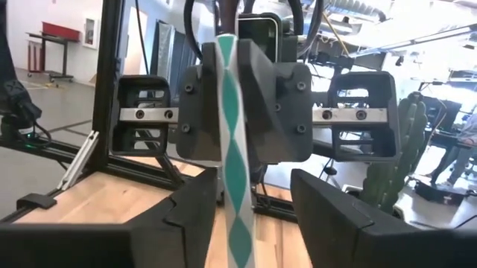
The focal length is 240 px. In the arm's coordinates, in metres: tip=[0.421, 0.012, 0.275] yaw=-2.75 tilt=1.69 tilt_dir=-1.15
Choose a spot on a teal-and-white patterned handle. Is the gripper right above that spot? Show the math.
Teal-and-white patterned handle: at (232, 172)
Going straight down, the gripper lands at: (260, 176)
Error right in the image ~ -0.013 m
Error up in the image ~ -0.014 m
Image right, in the arm's axes = (cos(yaw), sin(yaw)) = (cos(-2.75), sin(-2.75)) = (-0.924, -0.382)
Image up, in the arm's axes = (-sin(yaw), cos(yaw)) = (0.382, -0.924)
Move = error right * image right + error up * image up = -0.013 * (-0.924, -0.382) + (-0.014) * (0.382, -0.924) = (0.007, 0.018) m
New position = tip + move = (0.421, 0.012) + (0.007, 0.018) = (0.428, 0.030) m
Distance to move = sqrt(0.007**2 + 0.018**2) = 0.019 m
Lined up (within 0.02 m)? 0.019 < 0.02, so yes
